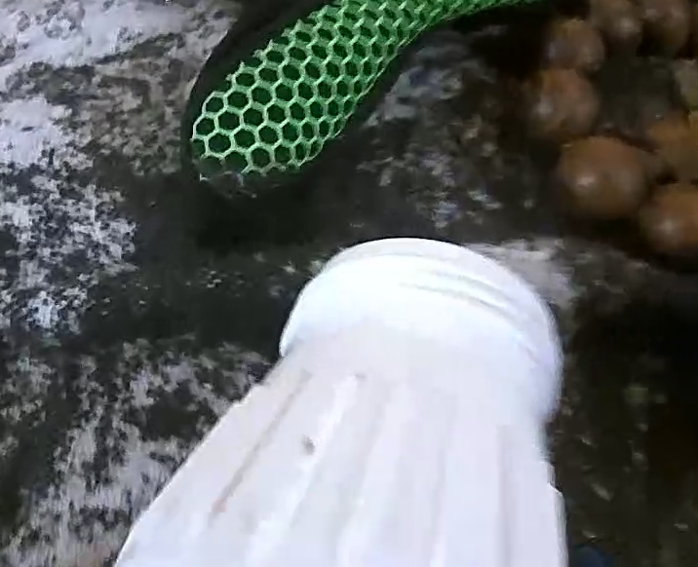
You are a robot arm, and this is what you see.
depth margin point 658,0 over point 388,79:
4 cm.
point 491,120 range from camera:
14 cm.
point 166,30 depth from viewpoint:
15 cm.
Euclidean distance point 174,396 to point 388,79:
7 cm.
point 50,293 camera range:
11 cm.
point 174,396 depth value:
10 cm.
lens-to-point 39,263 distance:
11 cm.
